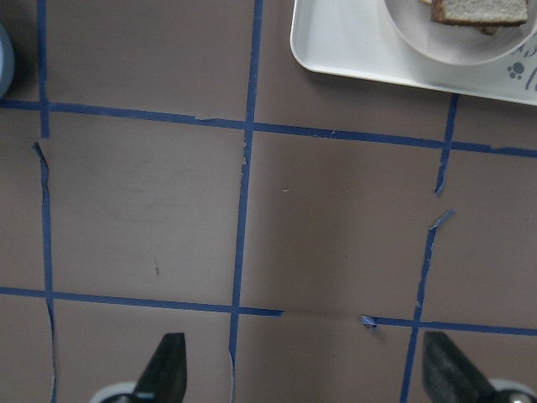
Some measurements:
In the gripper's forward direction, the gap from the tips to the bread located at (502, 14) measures 0.260m.
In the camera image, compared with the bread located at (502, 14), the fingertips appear lower.
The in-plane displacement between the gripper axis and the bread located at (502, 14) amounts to 0.220m right and 0.220m up.
